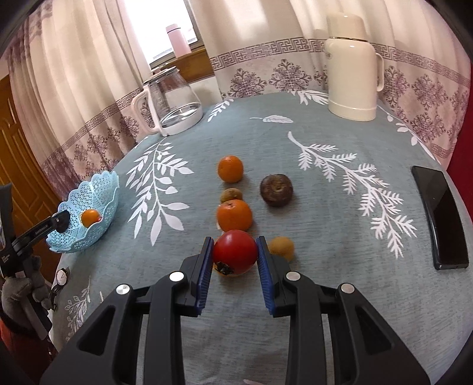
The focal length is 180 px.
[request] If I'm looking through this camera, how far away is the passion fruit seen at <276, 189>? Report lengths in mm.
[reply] 207 mm
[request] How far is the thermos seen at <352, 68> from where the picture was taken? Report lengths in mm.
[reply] 236 mm
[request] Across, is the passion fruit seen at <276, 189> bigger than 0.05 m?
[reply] No
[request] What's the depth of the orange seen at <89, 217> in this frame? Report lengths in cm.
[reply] 25.7 cm
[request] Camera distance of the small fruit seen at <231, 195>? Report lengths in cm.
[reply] 22.1 cm
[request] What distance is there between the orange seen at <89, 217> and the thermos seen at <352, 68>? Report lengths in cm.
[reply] 57.8 cm
